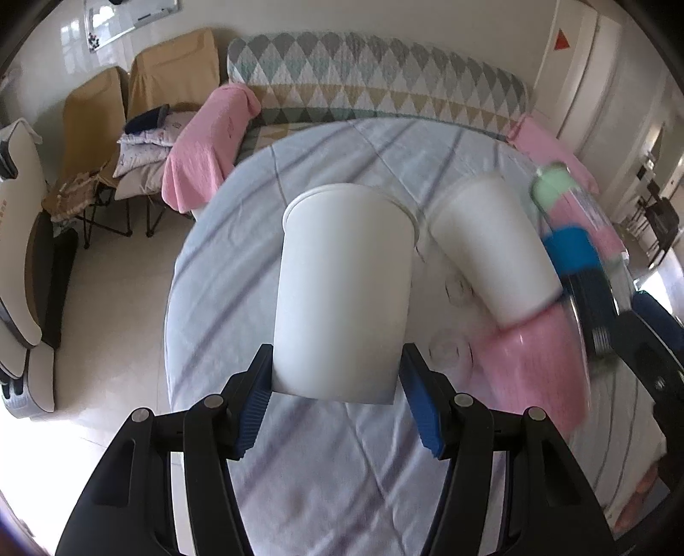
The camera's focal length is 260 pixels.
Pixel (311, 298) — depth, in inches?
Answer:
3.8 in.
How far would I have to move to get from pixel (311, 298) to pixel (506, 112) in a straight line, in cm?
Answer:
161.7 cm.
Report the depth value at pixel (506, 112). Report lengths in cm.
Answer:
100.2 cm.
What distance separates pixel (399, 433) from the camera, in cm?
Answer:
11.9 cm.
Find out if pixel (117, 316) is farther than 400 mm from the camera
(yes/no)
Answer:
Yes.
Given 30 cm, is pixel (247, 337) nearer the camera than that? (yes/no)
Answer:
Yes.
